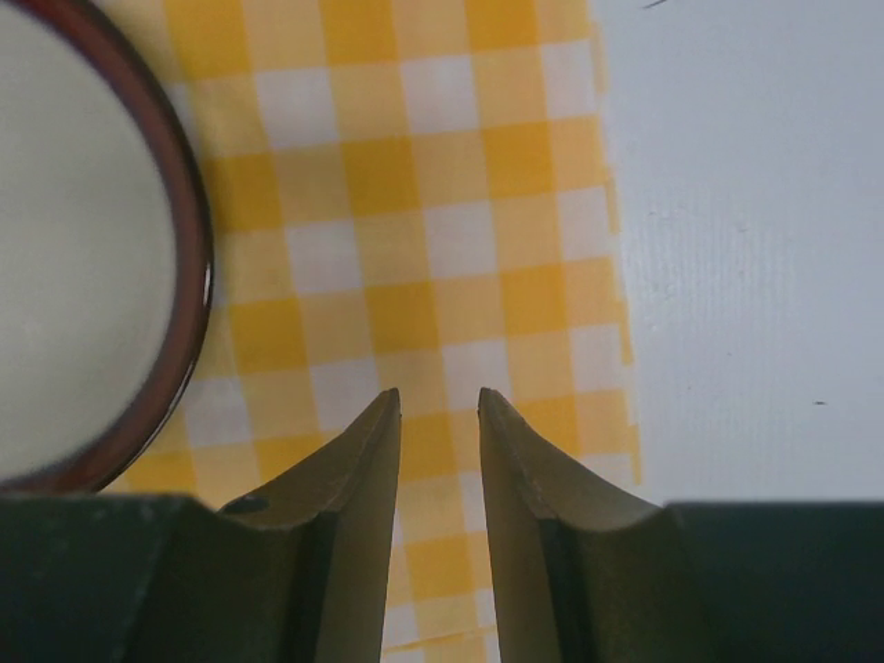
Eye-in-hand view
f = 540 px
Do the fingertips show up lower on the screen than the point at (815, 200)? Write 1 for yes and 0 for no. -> 1.
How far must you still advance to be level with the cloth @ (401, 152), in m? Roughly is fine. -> Approx. 0.09 m.
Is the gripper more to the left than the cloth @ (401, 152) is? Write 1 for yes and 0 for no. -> 0
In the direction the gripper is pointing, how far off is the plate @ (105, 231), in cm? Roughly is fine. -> About 6 cm.
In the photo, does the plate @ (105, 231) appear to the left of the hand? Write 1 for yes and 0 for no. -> 1
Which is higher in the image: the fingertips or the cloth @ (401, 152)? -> The cloth @ (401, 152).
